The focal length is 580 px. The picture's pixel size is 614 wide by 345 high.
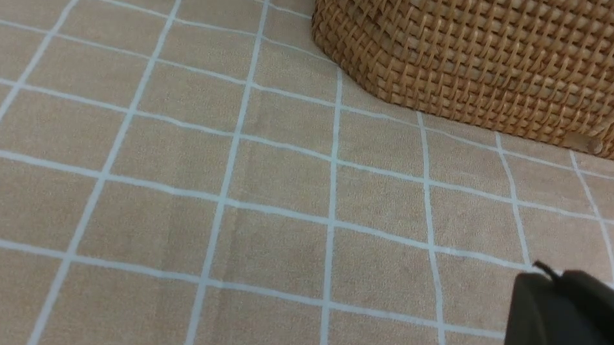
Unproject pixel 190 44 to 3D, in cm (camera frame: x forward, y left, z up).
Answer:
(33.8, 6.7, 7.4)

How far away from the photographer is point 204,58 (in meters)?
0.33

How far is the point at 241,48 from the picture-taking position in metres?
0.35

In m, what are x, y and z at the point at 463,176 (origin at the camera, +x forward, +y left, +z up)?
(0.327, -0.089, -0.002)

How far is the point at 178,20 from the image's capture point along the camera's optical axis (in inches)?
13.77

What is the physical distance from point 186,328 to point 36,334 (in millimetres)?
49

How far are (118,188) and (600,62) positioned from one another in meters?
0.26

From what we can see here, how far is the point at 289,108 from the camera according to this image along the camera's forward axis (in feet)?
1.06

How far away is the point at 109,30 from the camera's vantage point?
325mm

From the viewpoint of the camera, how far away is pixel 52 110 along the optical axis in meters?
0.27

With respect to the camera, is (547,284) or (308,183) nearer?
(547,284)

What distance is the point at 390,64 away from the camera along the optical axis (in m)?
0.33

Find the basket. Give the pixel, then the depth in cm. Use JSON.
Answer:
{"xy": [521, 31], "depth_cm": 30.9}

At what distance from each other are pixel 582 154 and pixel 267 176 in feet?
0.73

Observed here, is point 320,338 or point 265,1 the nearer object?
point 320,338

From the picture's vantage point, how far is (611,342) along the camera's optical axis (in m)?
0.09

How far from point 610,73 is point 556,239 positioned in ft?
0.33
